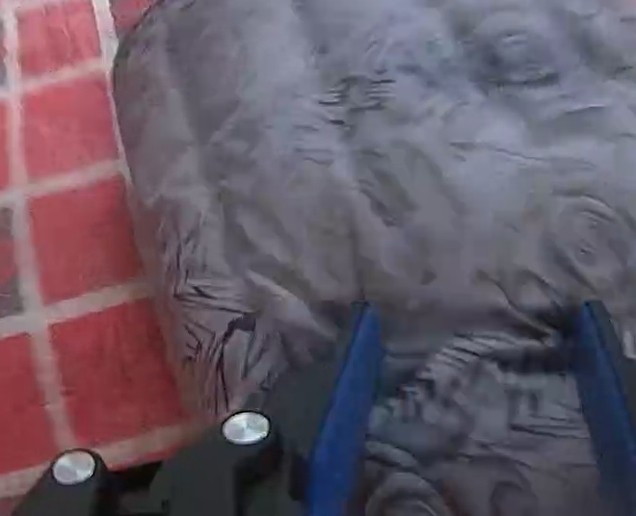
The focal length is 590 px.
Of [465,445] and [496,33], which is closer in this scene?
[465,445]

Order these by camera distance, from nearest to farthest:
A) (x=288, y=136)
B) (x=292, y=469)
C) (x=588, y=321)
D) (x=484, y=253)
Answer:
1. (x=292, y=469)
2. (x=588, y=321)
3. (x=484, y=253)
4. (x=288, y=136)

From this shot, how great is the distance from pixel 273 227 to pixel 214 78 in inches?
2.18

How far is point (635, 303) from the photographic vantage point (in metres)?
0.119

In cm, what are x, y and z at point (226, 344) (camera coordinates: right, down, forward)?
(-2.3, 2.1, 14.3)

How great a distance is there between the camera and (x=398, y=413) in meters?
0.122

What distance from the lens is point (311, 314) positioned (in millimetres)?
136

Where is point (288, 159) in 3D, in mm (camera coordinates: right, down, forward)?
(-8, -25, 150)

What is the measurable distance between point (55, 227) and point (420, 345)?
14.6 centimetres

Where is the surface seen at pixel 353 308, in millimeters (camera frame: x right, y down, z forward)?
(7, 10, 121)

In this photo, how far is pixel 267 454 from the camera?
0.268ft

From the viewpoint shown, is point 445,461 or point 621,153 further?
point 621,153

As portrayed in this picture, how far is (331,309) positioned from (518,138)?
6.4 centimetres

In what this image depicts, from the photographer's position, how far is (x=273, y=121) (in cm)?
15.7

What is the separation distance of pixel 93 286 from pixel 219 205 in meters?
0.073

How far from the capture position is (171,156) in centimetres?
16.9

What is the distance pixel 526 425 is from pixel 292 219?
0.237 feet

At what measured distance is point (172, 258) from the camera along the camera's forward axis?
15.8 cm

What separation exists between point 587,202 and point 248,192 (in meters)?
0.085

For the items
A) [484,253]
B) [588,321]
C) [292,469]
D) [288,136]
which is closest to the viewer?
[292,469]

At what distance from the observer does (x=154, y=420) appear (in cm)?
18.3

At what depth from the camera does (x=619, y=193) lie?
13.0 cm

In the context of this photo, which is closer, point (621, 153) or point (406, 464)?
point (406, 464)
